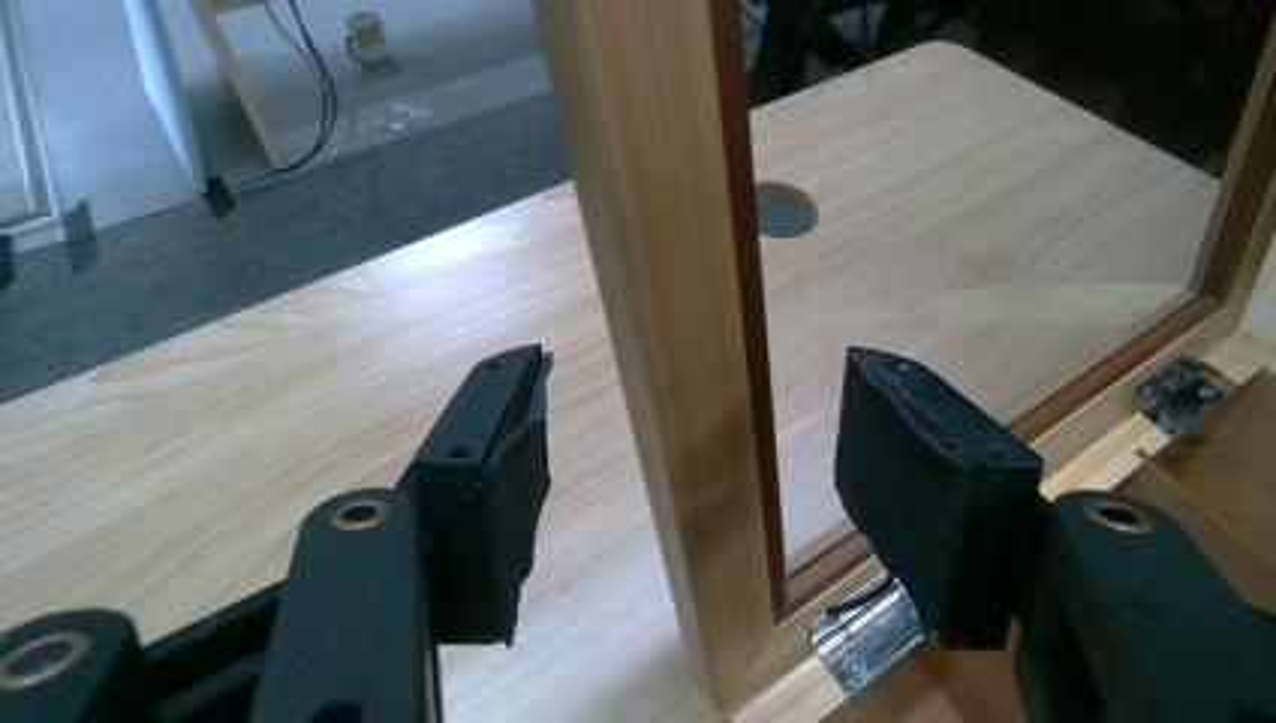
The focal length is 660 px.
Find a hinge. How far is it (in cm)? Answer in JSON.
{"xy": [1184, 390], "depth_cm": 21.3}
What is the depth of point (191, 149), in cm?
131.6
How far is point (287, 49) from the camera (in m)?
1.742
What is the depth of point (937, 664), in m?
0.216
